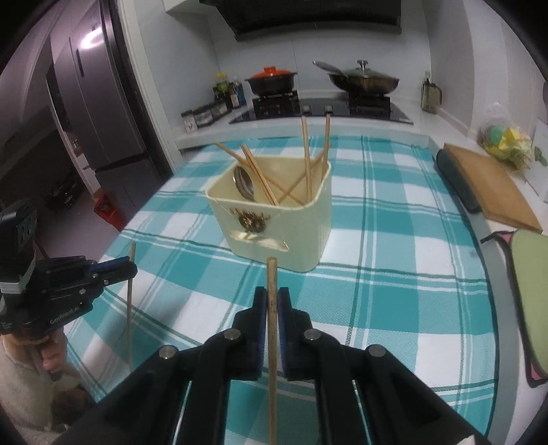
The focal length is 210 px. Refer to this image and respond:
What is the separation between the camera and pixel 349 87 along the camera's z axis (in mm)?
640

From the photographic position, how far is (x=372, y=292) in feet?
0.868

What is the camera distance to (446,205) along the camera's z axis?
346mm

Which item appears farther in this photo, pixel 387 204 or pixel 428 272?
pixel 387 204

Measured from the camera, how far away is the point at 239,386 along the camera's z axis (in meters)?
0.209

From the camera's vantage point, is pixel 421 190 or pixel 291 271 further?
pixel 421 190

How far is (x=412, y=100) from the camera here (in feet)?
2.595

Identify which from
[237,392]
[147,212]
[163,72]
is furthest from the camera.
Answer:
[163,72]

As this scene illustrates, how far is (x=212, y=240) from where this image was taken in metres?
0.397

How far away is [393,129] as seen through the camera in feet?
1.737

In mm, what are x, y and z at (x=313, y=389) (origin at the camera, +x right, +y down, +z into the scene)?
(50, 177, 193)

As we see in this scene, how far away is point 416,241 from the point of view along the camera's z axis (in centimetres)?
30.1

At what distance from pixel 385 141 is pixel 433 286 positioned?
20.53 inches

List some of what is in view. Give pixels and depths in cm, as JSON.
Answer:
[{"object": "metal spoon", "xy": [244, 186], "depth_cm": 34.0}]

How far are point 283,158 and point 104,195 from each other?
1.846 metres

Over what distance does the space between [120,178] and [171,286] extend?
3.908 feet

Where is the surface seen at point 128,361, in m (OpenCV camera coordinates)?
(-0.228, 0.202, 0.237)

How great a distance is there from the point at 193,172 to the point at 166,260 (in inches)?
14.78
